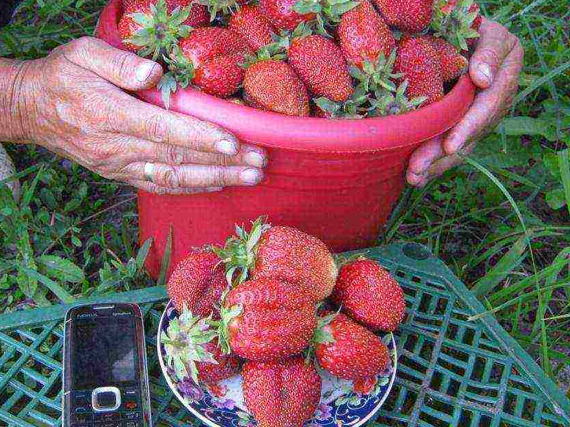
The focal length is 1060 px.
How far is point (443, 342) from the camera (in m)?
0.697
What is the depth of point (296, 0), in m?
0.687
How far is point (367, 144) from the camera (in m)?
0.650
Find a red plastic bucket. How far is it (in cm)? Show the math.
Pixel: (298, 170)
Edge pixels: (139, 192), (461, 116)
Size in the image = sqrt((461 - 139)**2 + (192 - 116)**2) = 331 px
Actual size ~ 21.6 cm
Distance = focal length * actual size / size in the image = 1060 * 21.6 / 331 = 69.2 cm
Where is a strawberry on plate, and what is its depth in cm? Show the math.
Pixel: (282, 258)
Edge pixels: (225, 243), (337, 274)
Size in the image = sqrt((337 - 225)**2 + (274 - 243)**2) = 116 px
Actual size ~ 7.0 cm
Distance = focal length * actual size / size in the image = 1060 * 7.0 / 116 = 64.0 cm
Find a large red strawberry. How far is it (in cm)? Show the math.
Pixel: (267, 320)
Edge pixels: (221, 326), (315, 314)
Size in the image = sqrt((315 - 221)**2 + (326 - 314)**2) = 95 px
Actual size ~ 5.5 cm
Distance = focal length * actual size / size in the image = 1060 * 5.5 / 95 = 61.4 cm
